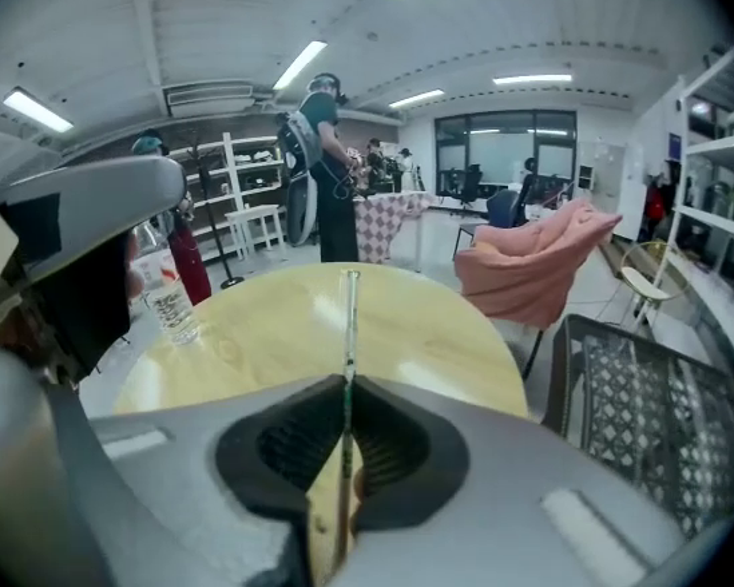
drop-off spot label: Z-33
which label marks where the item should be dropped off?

it should be dropped off at Z-33.

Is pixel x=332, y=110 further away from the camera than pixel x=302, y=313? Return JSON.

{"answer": true}

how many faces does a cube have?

a cube has six faces.

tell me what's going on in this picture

a gripper holds a thin clear strip over a round table in a bright room with shelves, chairs and a few people in the background.

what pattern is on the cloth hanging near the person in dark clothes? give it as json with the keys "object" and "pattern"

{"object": "cloth", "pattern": "checkered"}

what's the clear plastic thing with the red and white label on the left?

it's a plastic bottle.

